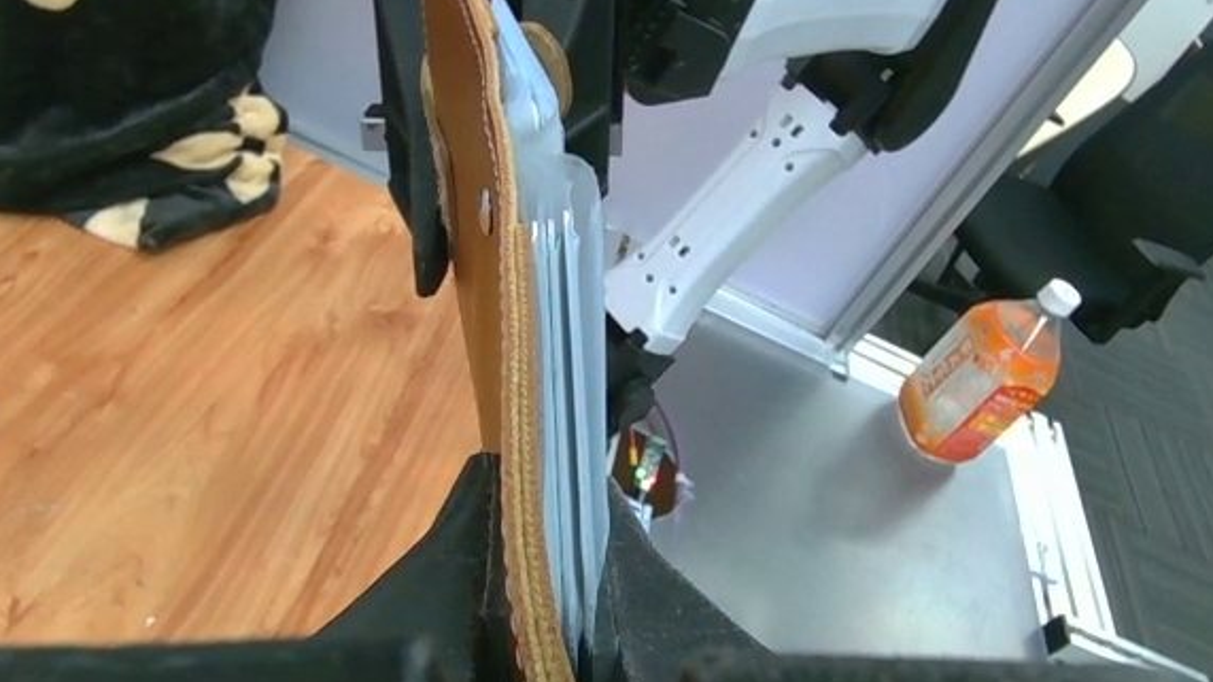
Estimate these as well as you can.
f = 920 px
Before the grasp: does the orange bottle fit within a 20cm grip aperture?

Yes

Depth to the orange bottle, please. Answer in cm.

84cm

